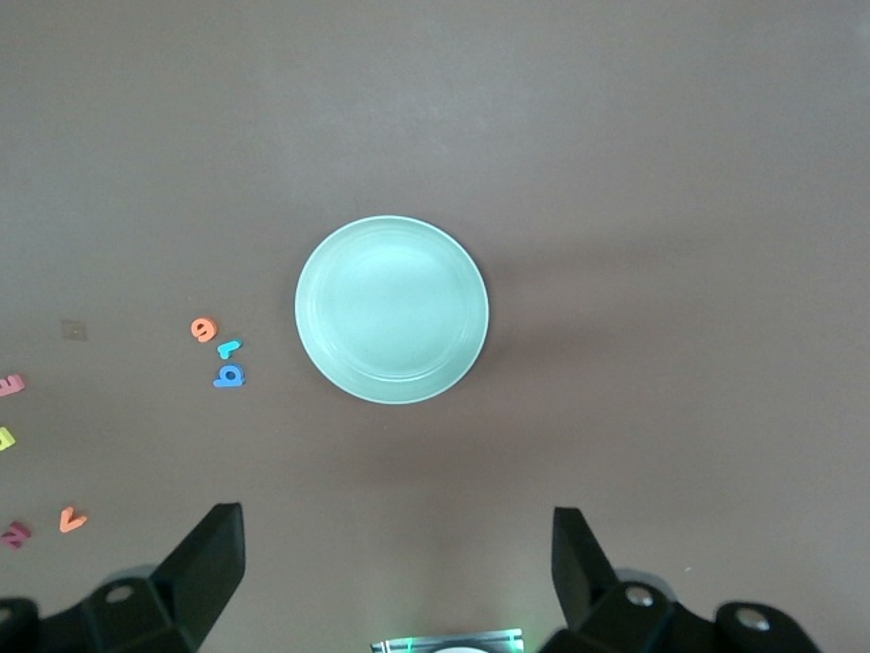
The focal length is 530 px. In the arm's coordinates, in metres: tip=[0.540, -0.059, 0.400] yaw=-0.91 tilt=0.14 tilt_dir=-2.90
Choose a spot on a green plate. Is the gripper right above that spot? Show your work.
Green plate: pixel (392, 310)
Spot straight below the gripper: (446, 292)
Offset right in the image ≈ -0.057 m
Offset up in the image ≈ -0.020 m
Image right, in the arm's axes = (cos(yaw), sin(yaw)) = (cos(-0.91), sin(-0.91)) = (0.614, -0.790)
Image up, in the arm's axes = (-sin(yaw), cos(yaw)) = (0.790, 0.614)
Move = offset right × image right + offset up × image up = -0.057 × (0.614, -0.790) + (-0.020) × (0.790, 0.614) = (-0.051, 0.033) m
New position = tip + move = (0.540, -0.059) + (-0.051, 0.033) = (0.489, -0.026) m
Length of the move = √((-0.051)² + 0.033²) = 0.061 m
Lined up (within 0.02 m)? 0.061 ≥ 0.02, so no
